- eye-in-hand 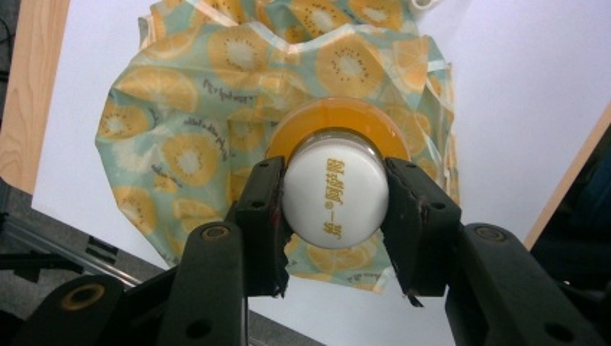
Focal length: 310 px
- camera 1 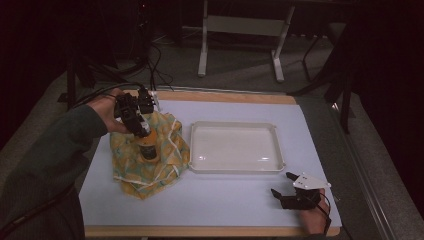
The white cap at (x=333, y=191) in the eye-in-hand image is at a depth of 9.3 cm.
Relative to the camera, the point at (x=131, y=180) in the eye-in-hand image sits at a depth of 24.0 cm.
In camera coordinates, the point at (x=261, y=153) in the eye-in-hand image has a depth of 27.9 cm.
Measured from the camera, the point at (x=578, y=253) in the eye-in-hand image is 37.4 cm away.
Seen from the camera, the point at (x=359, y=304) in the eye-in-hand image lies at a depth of 33.1 cm.
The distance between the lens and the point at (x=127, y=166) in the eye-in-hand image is 23.7 cm.
